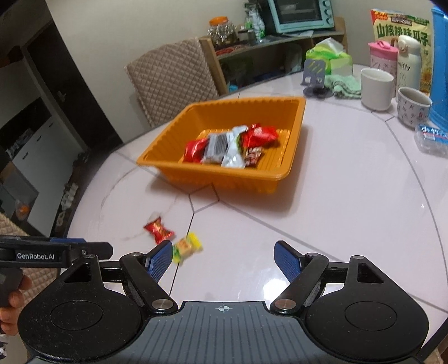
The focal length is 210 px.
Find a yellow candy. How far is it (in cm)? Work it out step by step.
Pixel: (188, 246)
Endpoints: (179, 240), (189, 256)
Span in pixels = √((189 − 179)² + (256 − 240)²) = 19 px
Real span ≈ 2.7 cm
Depth = focal length × real span / span in pixels = 210 × 2.7 / 19 = 29.8 cm
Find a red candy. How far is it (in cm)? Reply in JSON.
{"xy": [159, 230], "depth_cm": 30.8}
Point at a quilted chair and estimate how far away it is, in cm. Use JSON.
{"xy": [171, 78], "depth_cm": 100.6}
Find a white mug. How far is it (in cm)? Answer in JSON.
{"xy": [376, 88], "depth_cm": 32.2}
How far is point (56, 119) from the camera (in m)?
2.117
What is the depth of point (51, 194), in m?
1.762
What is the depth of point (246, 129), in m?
0.392
